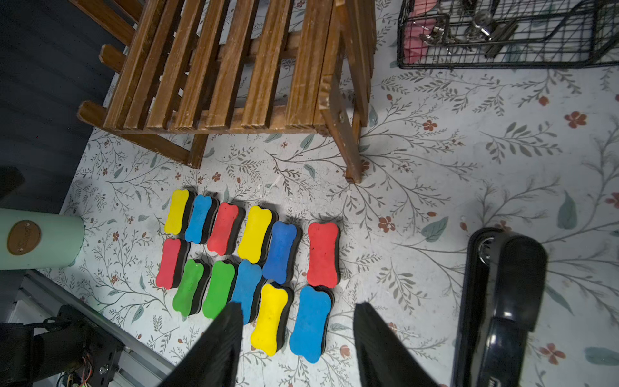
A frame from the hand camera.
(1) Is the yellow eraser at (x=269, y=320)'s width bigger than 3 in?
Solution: No
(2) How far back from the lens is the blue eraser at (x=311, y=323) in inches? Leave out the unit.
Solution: 9.9
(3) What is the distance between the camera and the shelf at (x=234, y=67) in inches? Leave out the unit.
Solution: 8.0
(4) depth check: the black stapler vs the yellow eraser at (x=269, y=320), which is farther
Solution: yellow eraser
